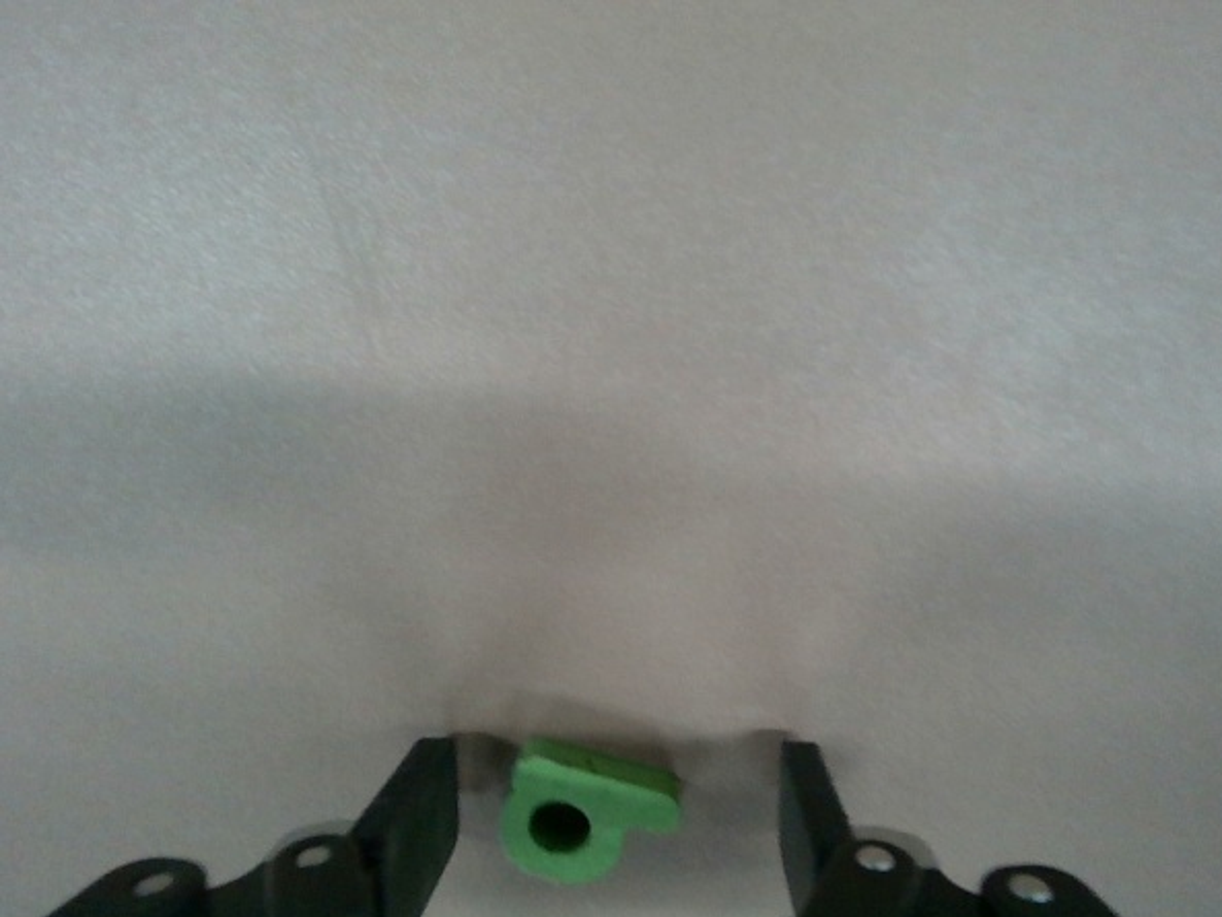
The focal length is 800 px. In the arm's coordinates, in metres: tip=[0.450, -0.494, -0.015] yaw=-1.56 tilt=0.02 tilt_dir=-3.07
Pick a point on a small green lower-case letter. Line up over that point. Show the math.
Small green lower-case letter: at (586, 810)
Going straight down, the gripper lands at: (615, 805)
Offset right in the picture ≈ -0.004 m
Offset up in the picture ≈ 0.006 m
Picture right, in the arm's axes = (cos(yaw), sin(yaw)) = (cos(-1.56), sin(-1.56)) = (0.011, -1.000)
Picture up, in the arm's axes = (-sin(yaw), cos(yaw)) = (1.000, 0.011)
Move = offset right · picture right + offset up · picture up = -0.004 · (0.011, -1.000) + 0.006 · (1.000, 0.011) = (0.006, 0.004) m
Goal = tip + move = (0.450, -0.494) + (0.006, 0.004) = (0.456, -0.490) m
Distance to move = √(0.006² + 0.004²) = 0.007 m
Lined up before the move (within 0.02 m)? 0.007 < 0.02, so yes
